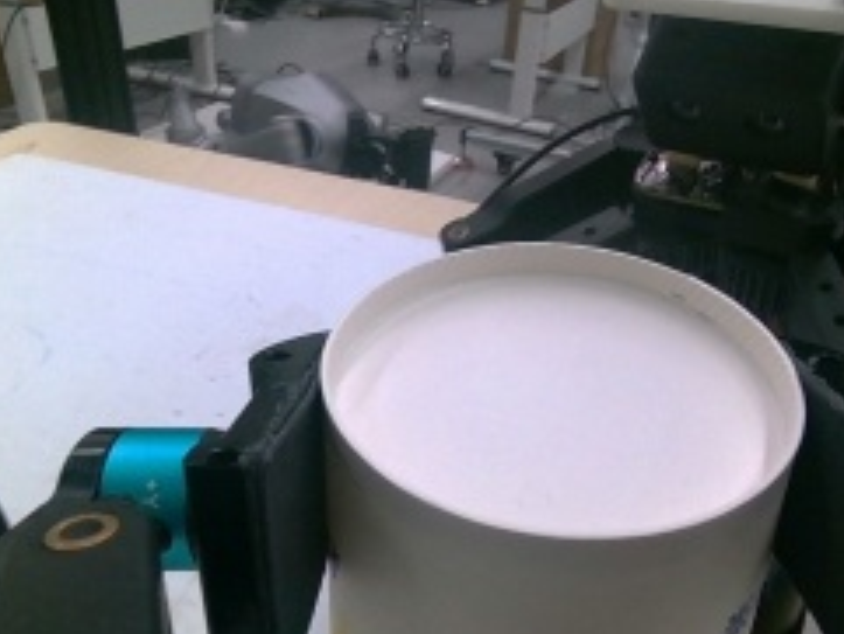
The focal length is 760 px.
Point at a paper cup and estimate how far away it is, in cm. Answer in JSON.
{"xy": [565, 394], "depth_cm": 9.1}
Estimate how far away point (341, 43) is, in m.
3.403
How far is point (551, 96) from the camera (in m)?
3.042
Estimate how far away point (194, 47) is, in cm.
262.5
